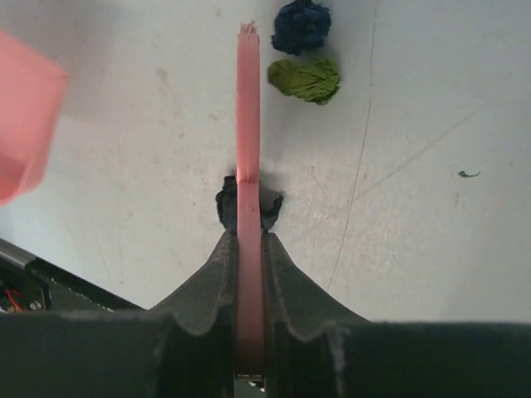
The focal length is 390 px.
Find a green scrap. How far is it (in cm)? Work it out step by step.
Position in the image: (306, 81)
Edges: (268, 81), (339, 81)
Size in the image = 339 − 268 = 71 px
True size ≈ 4.7 cm
Depth = focal length × true size ÷ size in the image = 390 × 4.7 ÷ 71 = 25.8 cm
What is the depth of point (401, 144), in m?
0.257
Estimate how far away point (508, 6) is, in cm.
20.7
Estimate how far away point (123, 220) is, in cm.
40.1
